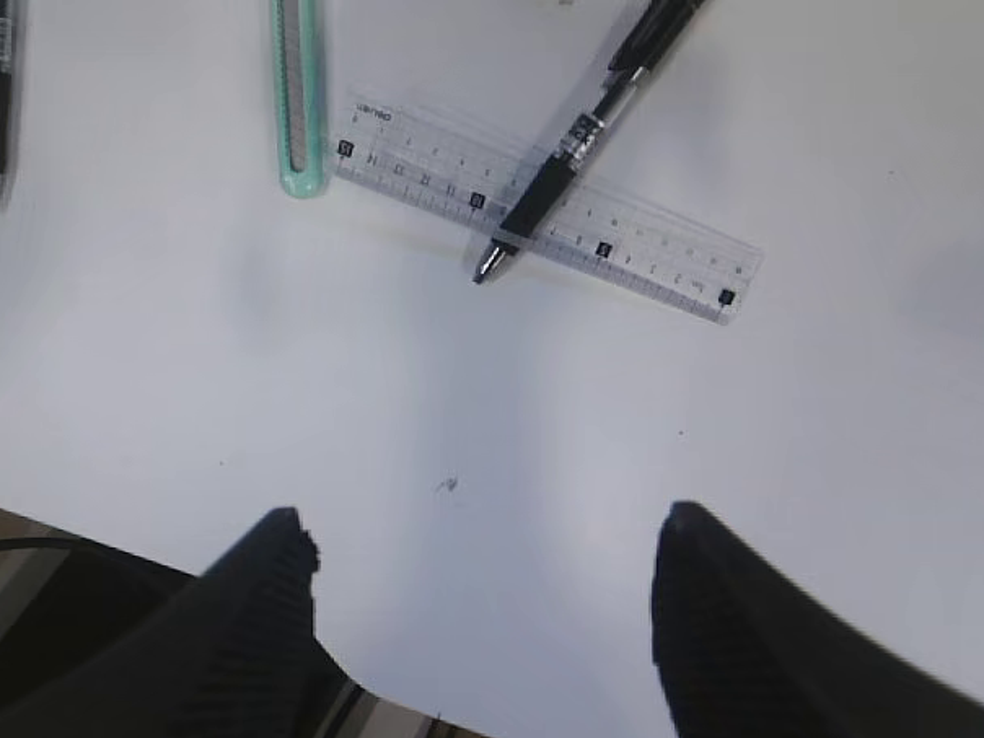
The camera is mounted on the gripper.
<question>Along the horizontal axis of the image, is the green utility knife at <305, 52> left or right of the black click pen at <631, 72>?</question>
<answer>left</answer>
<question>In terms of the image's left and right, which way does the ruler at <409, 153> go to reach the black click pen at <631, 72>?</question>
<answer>right</answer>
